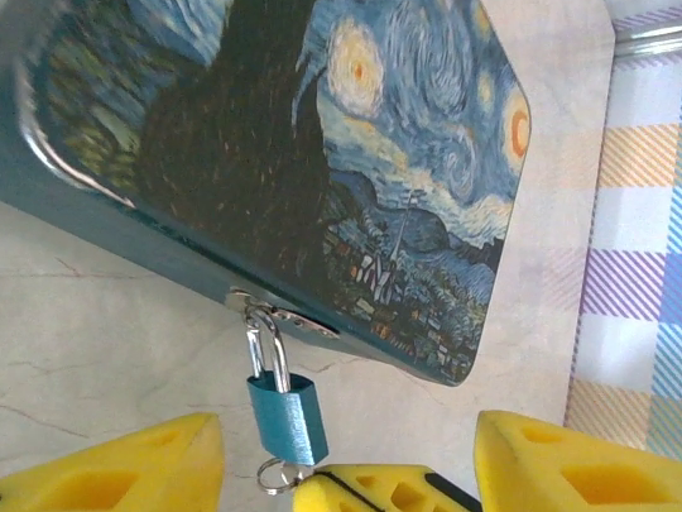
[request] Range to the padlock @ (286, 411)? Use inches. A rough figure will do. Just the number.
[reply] 6
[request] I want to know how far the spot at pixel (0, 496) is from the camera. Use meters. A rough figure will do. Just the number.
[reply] 0.06
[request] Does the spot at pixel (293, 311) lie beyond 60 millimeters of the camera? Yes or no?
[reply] Yes.
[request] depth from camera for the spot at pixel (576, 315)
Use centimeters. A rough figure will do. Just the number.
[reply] 58
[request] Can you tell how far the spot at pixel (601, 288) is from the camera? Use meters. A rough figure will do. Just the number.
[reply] 0.66
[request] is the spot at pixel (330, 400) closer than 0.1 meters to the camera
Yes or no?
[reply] No.
